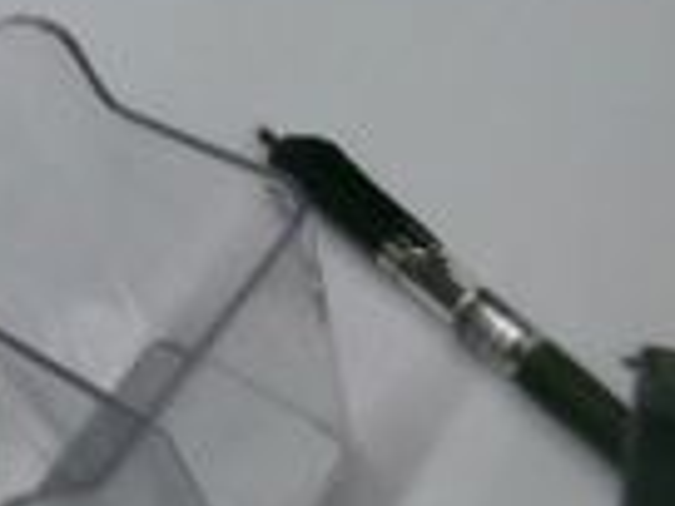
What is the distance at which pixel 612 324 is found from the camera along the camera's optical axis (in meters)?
0.246

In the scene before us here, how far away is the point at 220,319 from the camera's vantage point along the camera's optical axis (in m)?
0.153

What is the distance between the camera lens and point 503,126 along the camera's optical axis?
28.3cm

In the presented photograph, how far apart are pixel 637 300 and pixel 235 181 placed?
4.48 inches

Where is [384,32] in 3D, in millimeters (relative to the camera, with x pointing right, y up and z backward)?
(11, 60, -308)

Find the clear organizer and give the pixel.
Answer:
[101,498]

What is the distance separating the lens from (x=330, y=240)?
268 mm

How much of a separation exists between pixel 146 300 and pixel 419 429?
67 millimetres

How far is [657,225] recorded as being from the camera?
0.260 metres

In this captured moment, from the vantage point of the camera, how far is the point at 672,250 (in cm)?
25.6

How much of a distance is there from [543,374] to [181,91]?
0.134 meters

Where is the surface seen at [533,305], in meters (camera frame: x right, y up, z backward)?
(0.043, -0.012, -0.252)

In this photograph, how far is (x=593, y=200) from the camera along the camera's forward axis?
0.267 meters

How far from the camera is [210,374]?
15.6 centimetres
